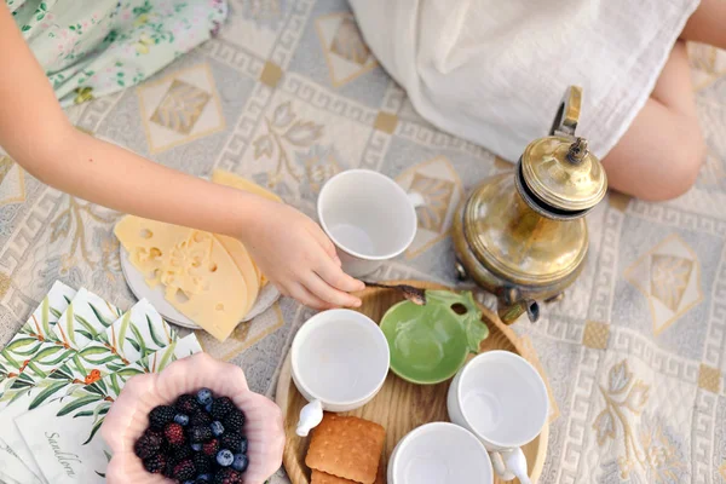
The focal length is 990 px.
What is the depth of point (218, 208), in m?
0.856
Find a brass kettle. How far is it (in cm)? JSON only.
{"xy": [531, 219], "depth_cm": 89.9}
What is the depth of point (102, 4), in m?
0.985
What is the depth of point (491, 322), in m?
0.941
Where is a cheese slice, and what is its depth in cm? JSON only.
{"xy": [215, 288], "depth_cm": 92.4}
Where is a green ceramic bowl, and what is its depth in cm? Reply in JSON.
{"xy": [433, 335], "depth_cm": 93.8}
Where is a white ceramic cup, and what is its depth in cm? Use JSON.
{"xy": [338, 363], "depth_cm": 90.6}
